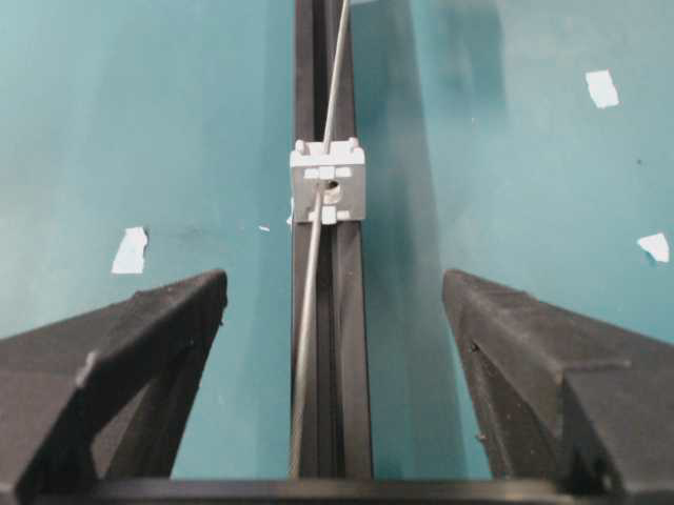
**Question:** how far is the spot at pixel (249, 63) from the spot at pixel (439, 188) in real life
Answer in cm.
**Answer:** 9.7 cm

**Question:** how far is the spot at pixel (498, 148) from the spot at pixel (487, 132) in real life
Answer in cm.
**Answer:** 0.9 cm

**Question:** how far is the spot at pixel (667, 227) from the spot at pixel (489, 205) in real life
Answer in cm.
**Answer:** 6.1 cm

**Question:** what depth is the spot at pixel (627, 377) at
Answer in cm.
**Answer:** 8.3 cm

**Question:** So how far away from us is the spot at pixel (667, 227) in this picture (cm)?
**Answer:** 23.5 cm

